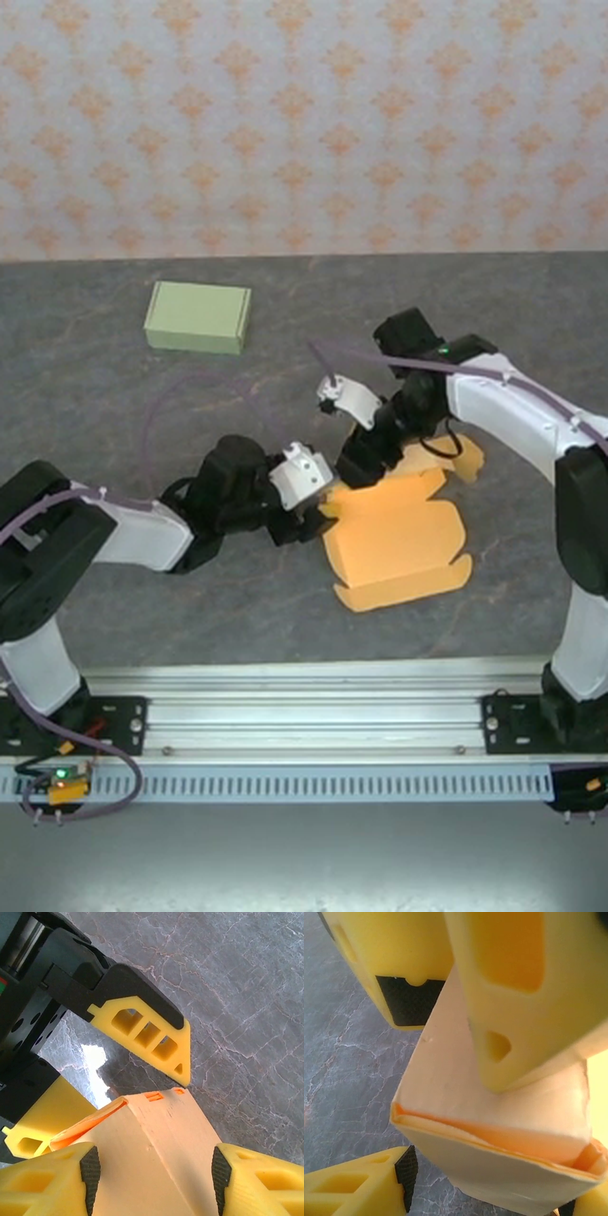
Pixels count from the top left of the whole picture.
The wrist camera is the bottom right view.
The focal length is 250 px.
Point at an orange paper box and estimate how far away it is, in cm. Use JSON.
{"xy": [496, 1165], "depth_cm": 5.4}
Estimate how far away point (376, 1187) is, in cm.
6.2
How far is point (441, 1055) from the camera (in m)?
0.054
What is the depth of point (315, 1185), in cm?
6.2
